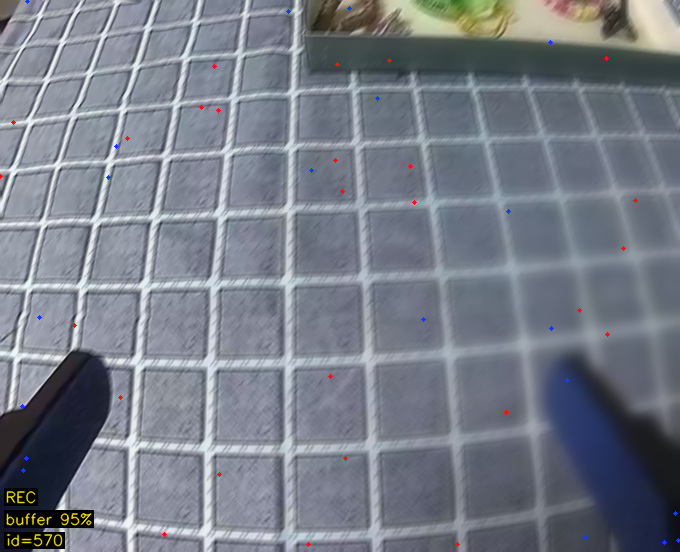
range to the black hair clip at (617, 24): 31.7cm
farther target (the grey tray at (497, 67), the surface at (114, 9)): the surface at (114, 9)
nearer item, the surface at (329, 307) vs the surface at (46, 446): the surface at (46, 446)
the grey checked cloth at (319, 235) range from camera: 27.4cm
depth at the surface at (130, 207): 28.4cm
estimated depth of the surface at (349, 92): 31.1cm
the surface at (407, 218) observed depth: 27.7cm
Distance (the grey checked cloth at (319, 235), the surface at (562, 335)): 13.7cm
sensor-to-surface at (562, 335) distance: 24.9cm
